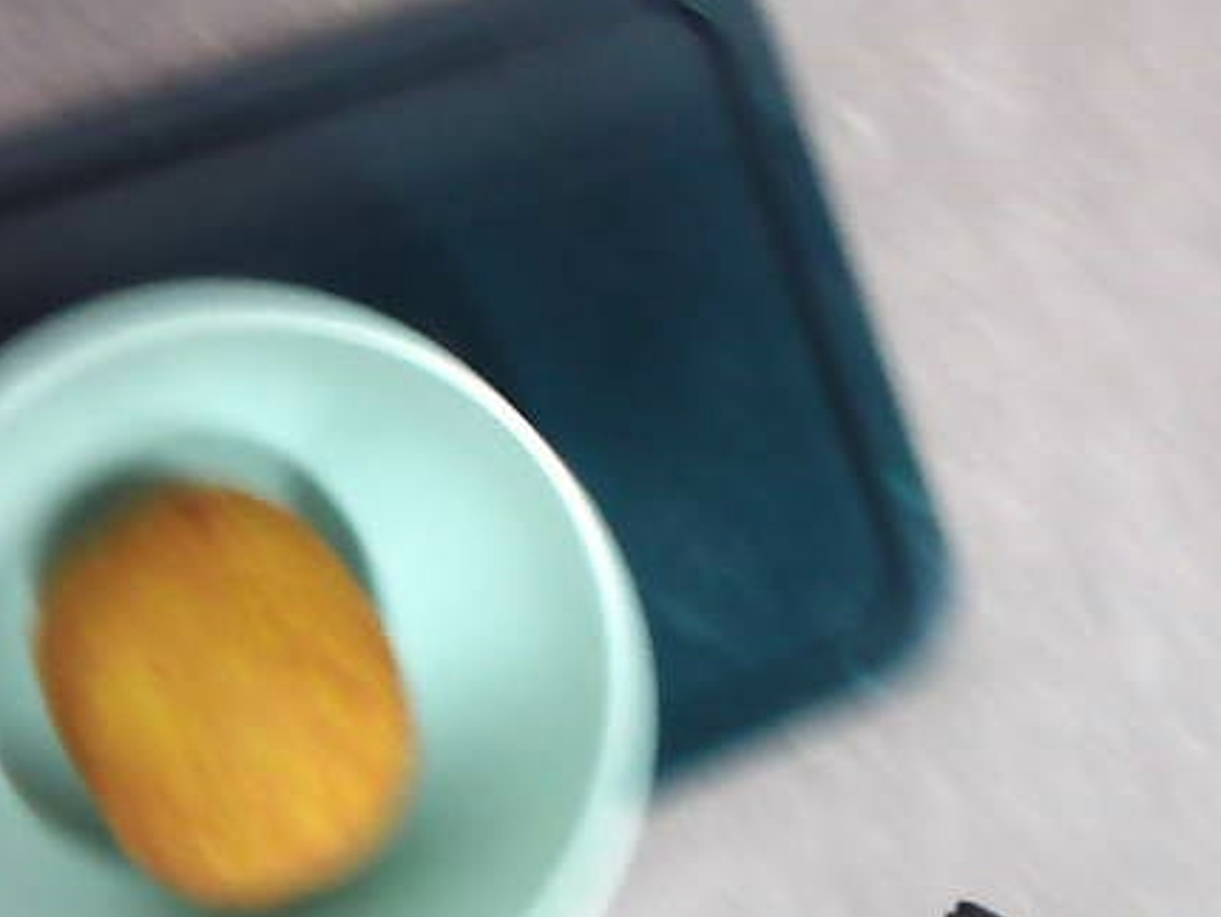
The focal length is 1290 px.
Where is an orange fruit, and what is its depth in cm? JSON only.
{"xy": [217, 665], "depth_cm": 21.1}
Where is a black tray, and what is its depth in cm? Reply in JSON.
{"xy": [552, 168], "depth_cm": 26.8}
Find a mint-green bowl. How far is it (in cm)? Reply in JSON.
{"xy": [282, 393], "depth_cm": 22.4}
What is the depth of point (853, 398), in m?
0.280
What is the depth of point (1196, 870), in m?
0.309
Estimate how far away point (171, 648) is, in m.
0.209
